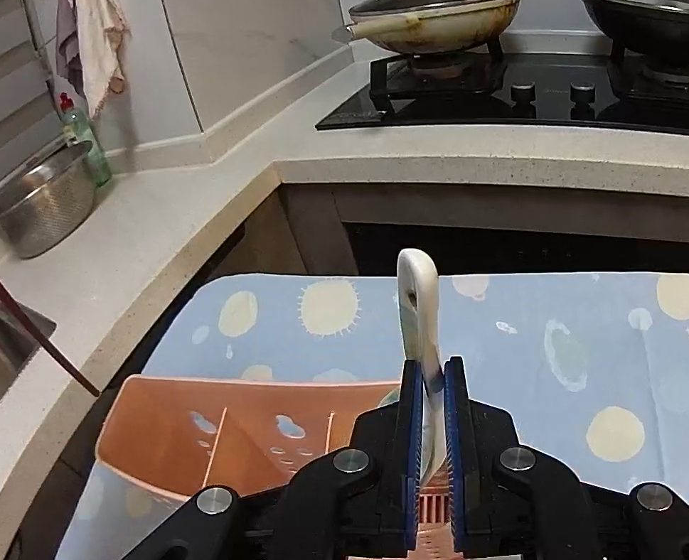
Guess how far the point at x=396, y=206 is from the lens. Measure in m. -> approximately 0.624 m
depth of the point at x=503, y=325 relative to the point at x=561, y=408, how much more
Measure in m. -> approximately 0.073 m
does the camera sit more than 0.72 m from the point at x=586, y=288 -> no
Camera-to-point at x=572, y=261 range? Measure in m. -> approximately 0.560 m
The point at x=446, y=231 is less than 1.3 m from camera, true? -> yes
